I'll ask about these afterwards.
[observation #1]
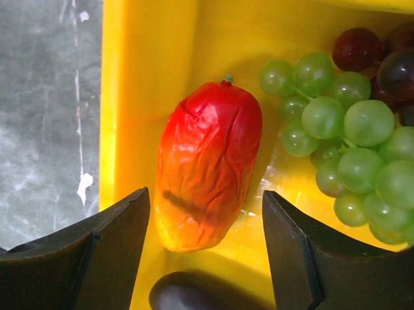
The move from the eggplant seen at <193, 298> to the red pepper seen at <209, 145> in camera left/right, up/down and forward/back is 1.2 cm to the right, 9.9 cm up and 6.0 cm back.
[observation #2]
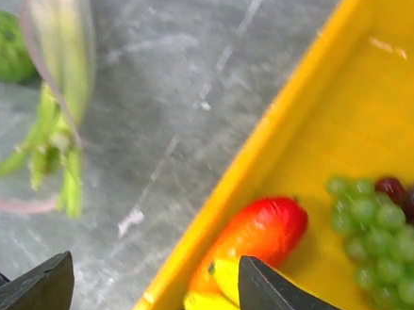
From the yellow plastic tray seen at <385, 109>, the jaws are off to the left as seen in the photo.
